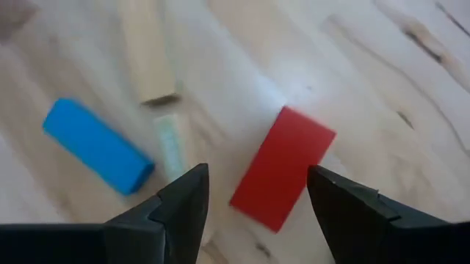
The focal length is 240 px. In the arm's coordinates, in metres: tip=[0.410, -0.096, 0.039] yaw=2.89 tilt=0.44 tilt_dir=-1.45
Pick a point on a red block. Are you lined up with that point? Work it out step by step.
Red block: at (283, 168)
Spot straight below the gripper: (263, 170)
Gap right in the image ≈ 0.010 m
Gap up in the image ≈ 0.001 m
Image right, in the arm's axes = (cos(yaw), sin(yaw)) = (cos(2.89), sin(2.89)) = (-0.969, 0.249)
Image up, in the arm's axes = (-sin(yaw), cos(yaw)) = (-0.249, -0.969)
Move = gap right · image right + gap up · image up = 0.010 · (-0.969, 0.249) + 0.001 · (-0.249, -0.969) = (-0.010, 0.002) m
Target = tip + move = (0.410, -0.096) + (-0.010, 0.002) = (0.400, -0.094) m
Distance to move = √((-0.010)² + 0.002²) = 0.010 m
Lined up (within 0.02 m)? 0.010 < 0.02, so yes
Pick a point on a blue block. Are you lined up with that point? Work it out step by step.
Blue block: at (97, 155)
Spot straight below the gripper: (263, 170)
Gap right in the image ≈ -0.108 m
Gap up in the image ≈ 0.005 m
Image right, in the arm's axes = (cos(yaw), sin(yaw)) = (cos(2.89), sin(2.89)) = (-0.969, 0.249)
Image up, in the arm's axes = (-sin(yaw), cos(yaw)) = (-0.249, -0.969)
Move = gap right · image right + gap up · image up = -0.108 · (-0.969, 0.249) + 0.005 · (-0.249, -0.969) = (0.103, -0.032) m
Target = tip + move = (0.410, -0.096) + (0.103, -0.032) = (0.513, -0.128) m
Distance to move = √(0.103² + (-0.032)²) = 0.108 m
Lined up (within 0.02 m)? 0.108 ≥ 0.02, so no
